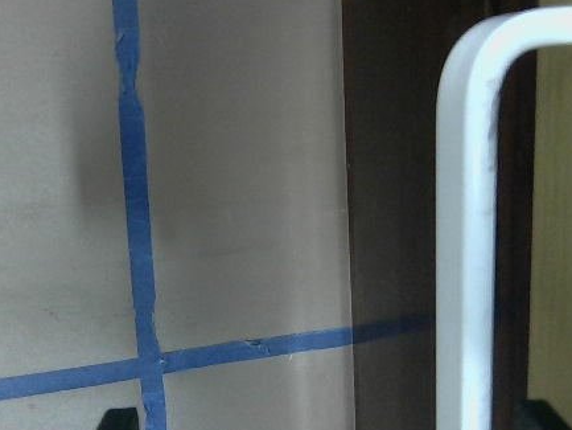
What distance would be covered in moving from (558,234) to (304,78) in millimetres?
155

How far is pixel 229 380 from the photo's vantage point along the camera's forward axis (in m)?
0.298

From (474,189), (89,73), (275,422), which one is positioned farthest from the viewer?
(275,422)

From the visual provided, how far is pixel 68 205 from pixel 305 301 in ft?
0.392

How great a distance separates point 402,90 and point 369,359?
5.18 inches

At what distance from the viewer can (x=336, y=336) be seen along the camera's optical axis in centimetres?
30.8

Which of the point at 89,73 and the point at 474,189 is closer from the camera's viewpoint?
the point at 474,189

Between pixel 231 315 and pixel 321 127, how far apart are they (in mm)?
98

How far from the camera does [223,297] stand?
0.288 m

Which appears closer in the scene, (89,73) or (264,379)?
(89,73)

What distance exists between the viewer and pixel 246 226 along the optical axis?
0.284 meters

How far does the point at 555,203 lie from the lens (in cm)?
14.8

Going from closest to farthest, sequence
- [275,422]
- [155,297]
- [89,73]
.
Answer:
[89,73] → [155,297] → [275,422]

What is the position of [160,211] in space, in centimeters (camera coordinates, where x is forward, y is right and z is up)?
(27.1, -5.6, 0.2)

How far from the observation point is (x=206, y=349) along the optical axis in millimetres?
292

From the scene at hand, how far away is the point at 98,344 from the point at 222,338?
5.7cm

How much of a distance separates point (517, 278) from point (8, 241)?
0.661ft

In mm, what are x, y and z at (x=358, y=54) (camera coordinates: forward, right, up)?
(258, 31, 68)

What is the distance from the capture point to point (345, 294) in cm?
30.5

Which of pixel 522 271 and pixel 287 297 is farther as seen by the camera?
pixel 287 297

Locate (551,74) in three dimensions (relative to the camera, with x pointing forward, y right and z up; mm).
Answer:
(144, 62, 33)

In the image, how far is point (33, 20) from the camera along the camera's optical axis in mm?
241

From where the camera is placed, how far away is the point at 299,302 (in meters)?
0.299
